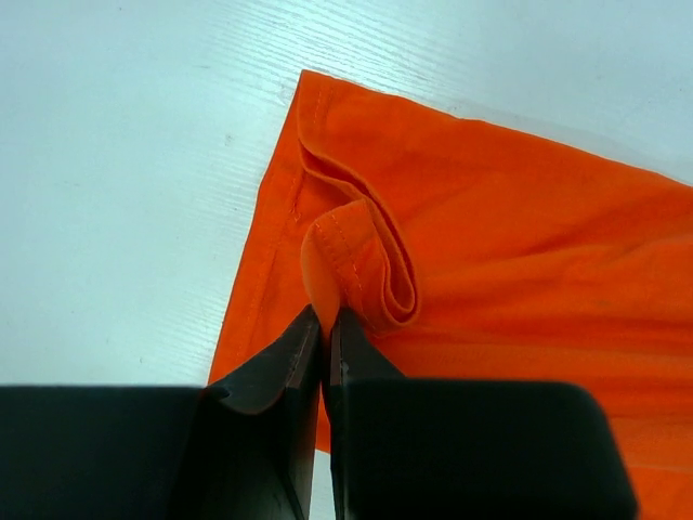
Not the pixel distance, the real one: how far is point x=559, y=336 from point x=614, y=230 in cm?
=> Looks like 6.7 centimetres.
Not the pixel distance, the real one: how far is point x=591, y=321 from point x=240, y=255 in cm?
=> Looks like 20.7 centimetres.
Not the pixel distance, the real one: how far is point x=313, y=112 from point x=74, y=308 in cm?
=> Looks like 19.2 centimetres.
Guess how far point x=240, y=255 is from the lens. [cm]
=> 25.5 centimetres or so.
What's the distance to point x=313, y=112 from the camera position in cm?
=> 23.5 centimetres or so.
